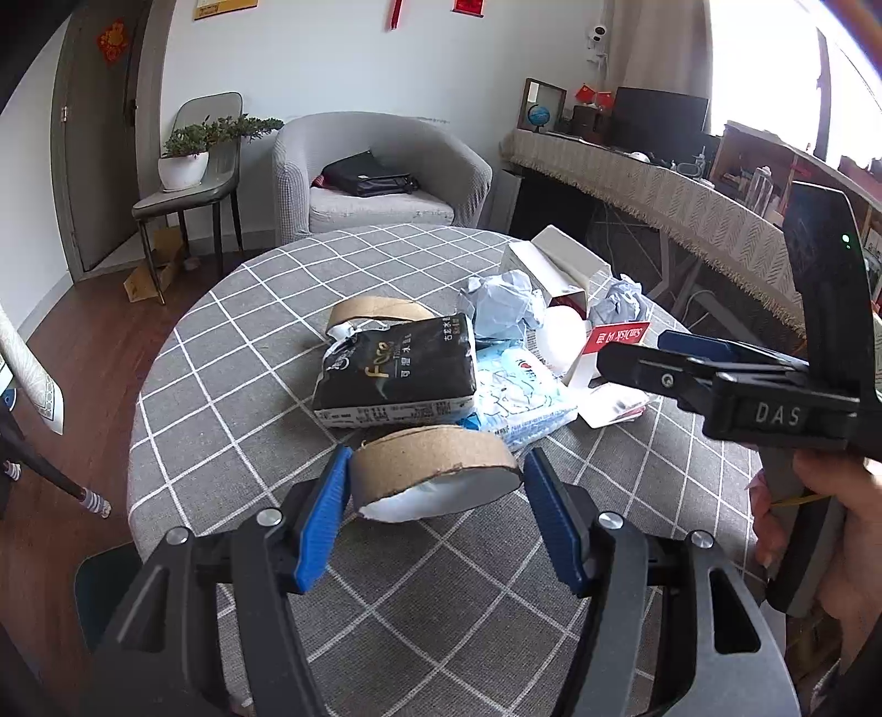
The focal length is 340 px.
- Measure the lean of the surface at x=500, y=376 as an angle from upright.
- 87 deg.
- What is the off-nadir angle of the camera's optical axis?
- 50 deg.
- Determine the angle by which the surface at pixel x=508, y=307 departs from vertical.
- 14 deg.
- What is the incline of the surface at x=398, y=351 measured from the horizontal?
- 13 deg.
